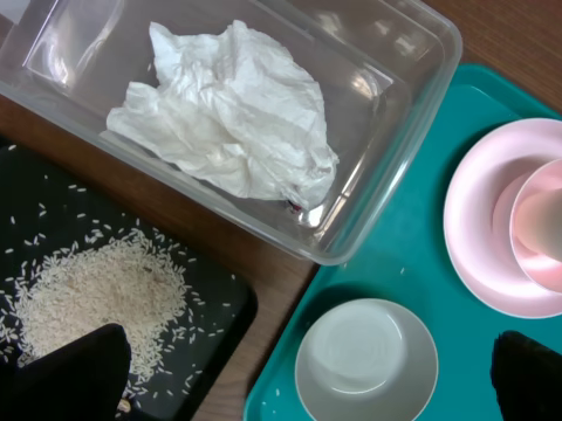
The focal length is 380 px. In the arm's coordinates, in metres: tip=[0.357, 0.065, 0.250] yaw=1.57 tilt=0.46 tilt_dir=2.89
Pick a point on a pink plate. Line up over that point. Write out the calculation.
Pink plate: at (534, 140)
Spot straight below the gripper: (277, 244)
Error right in the image ≈ 0.243 m
Error up in the image ≈ 0.101 m
Image right, in the arm's axes = (cos(yaw), sin(yaw)) = (cos(1.57), sin(1.57)) = (0.001, 1.000)
Image up, in the arm's axes = (-sin(yaw), cos(yaw)) = (-1.000, 0.001)
Move = error right × image right + error up × image up = 0.243 × (0.001, 1.000) + 0.101 × (-1.000, 0.001) = (-0.101, 0.243) m
Target = tip + move = (0.357, 0.065) + (-0.101, 0.243) = (0.256, 0.308) m
Length of the move = √((-0.101)² + 0.243²) = 0.263 m
Lined up already (within 0.02 m)? 0.263 ≥ 0.02, so no
